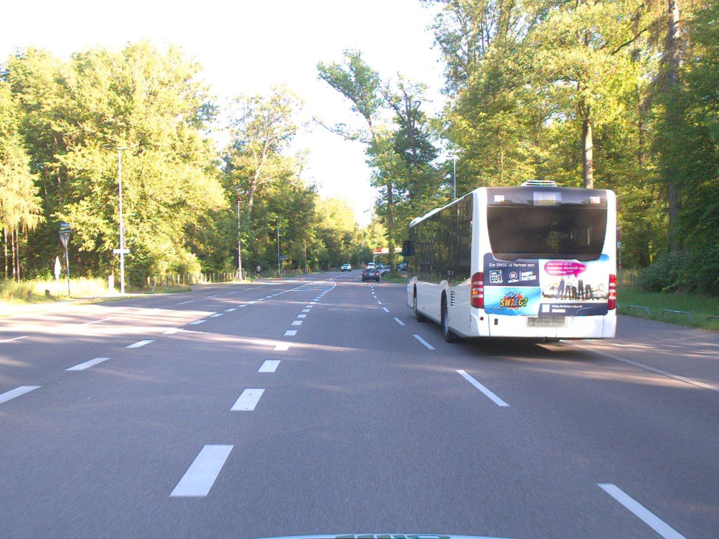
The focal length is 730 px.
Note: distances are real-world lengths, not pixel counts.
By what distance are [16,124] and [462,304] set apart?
153 feet

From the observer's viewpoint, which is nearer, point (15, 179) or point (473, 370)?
point (473, 370)

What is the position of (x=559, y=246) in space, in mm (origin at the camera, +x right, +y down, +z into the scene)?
(3223, -345, 11693)

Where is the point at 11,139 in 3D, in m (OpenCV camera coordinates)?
(-21.38, -7.63, 44.33)

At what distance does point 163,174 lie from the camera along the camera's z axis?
155ft

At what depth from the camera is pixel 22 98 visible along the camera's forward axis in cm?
5478

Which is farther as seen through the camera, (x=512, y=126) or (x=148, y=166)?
(x=512, y=126)

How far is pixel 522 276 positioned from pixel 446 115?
5881 centimetres

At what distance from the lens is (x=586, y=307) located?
38.3ft

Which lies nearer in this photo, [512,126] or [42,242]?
[512,126]

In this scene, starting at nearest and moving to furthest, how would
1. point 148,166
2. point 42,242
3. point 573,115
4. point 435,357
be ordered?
point 435,357 → point 148,166 → point 573,115 → point 42,242

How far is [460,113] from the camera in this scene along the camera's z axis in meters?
72.6

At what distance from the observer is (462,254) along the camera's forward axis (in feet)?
45.9

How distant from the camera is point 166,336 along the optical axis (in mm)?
16027

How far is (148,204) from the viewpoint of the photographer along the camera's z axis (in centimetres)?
4757

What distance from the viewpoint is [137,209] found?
49.7 metres

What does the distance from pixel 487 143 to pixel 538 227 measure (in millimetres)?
43480

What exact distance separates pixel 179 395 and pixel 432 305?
10.2 m

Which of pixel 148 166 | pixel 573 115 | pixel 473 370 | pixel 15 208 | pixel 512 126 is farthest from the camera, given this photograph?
pixel 573 115

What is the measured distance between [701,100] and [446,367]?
21.2 metres

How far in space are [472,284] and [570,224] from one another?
1.91 metres

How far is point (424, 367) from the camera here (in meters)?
11.3

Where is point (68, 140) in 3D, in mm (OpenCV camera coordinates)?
(-22490, -9529, 56020)
